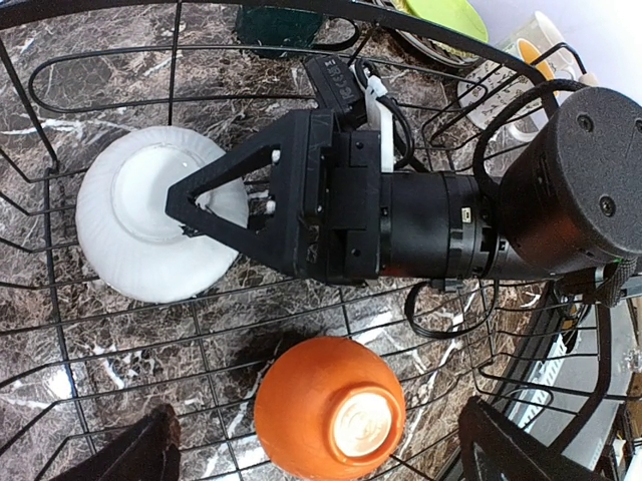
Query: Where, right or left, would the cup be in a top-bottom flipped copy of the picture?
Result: Right
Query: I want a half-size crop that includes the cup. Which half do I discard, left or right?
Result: Left
